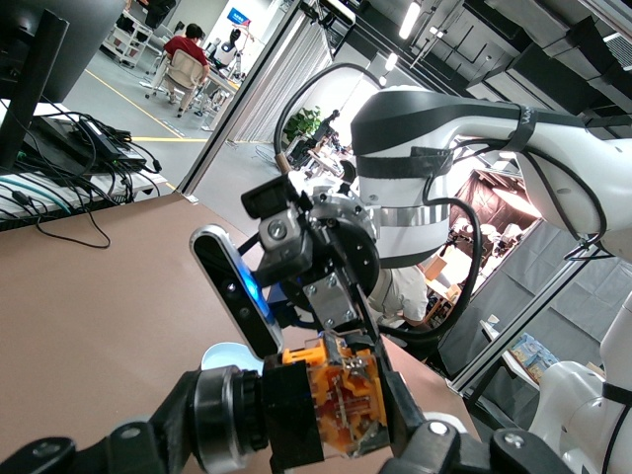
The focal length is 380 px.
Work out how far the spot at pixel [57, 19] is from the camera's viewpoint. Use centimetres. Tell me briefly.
Roughly 71.5 cm.

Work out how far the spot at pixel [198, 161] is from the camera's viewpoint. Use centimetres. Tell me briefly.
Roughly 129.8 cm.

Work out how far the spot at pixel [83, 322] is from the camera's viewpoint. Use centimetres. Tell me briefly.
Roughly 60.7 cm.

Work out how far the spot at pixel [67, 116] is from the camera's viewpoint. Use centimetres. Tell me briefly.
Roughly 105.0 cm.

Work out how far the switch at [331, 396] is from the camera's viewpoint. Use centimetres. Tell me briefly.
Roughly 12.0 cm.

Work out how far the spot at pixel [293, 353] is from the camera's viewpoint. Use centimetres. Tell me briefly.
Roughly 13.0 cm.

